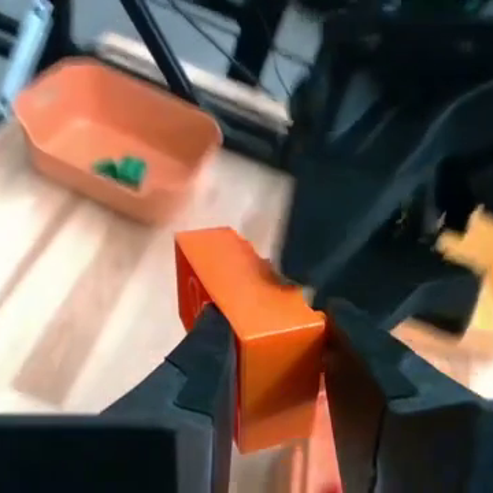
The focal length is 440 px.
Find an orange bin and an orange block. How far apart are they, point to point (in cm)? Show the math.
Orange bin: at (95, 115), depth ≈ 57.4 cm
Orange block: at (229, 280), depth ≈ 11.3 cm
Offset in the image plane ≈ 24.6 cm
Depth offset = 57.4 - 11.3 = 46.1 cm
Distance = √(offset in the image plane² + depth offset²) = √(24.6² + 46.1²) = 52.3 cm
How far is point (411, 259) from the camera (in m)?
0.168
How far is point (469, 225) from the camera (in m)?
0.175
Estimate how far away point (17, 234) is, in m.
0.452
